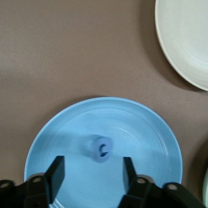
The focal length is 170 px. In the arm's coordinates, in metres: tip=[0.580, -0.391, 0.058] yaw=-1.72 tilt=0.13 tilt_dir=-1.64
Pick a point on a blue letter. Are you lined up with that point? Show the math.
Blue letter: at (100, 149)
Where the gripper would land: (90, 149)
Error right in the picture: about 0.013 m
Error up in the picture: about 0.000 m
Picture right, in the arm's axes = (cos(yaw), sin(yaw)) = (cos(-1.72), sin(-1.72)) = (-0.149, -0.989)
Picture up, in the arm's axes = (-sin(yaw), cos(yaw)) = (0.989, -0.149)
Move = error right * picture right + error up * picture up = 0.013 * (-0.149, -0.989) + 0.000 * (0.989, -0.149) = (-0.002, -0.013) m
Goal = tip + move = (0.580, -0.391) + (-0.002, -0.013) = (0.578, -0.404) m
Distance to move = sqrt((-0.002)^2 + (-0.013)^2) = 0.013 m
Lined up (within 0.02 m)? 0.013 < 0.02, so yes
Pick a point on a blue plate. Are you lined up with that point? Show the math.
Blue plate: at (42, 143)
Where the gripper would land: (90, 149)
Error right in the picture: about -0.058 m
Error up in the picture: about 0.017 m
Picture right, in the arm's axes = (cos(yaw), sin(yaw)) = (cos(-1.72), sin(-1.72)) = (-0.149, -0.989)
Picture up, in the arm's axes = (-sin(yaw), cos(yaw)) = (0.989, -0.149)
Move = error right * picture right + error up * picture up = -0.058 * (-0.149, -0.989) + 0.017 * (0.989, -0.149) = (0.025, 0.055) m
Goal = tip + move = (0.580, -0.391) + (0.025, 0.055) = (0.605, -0.336) m
Distance to move = sqrt(0.025^2 + 0.055^2) = 0.060 m
Lined up (within 0.02 m)? 0.060 >= 0.02, so no
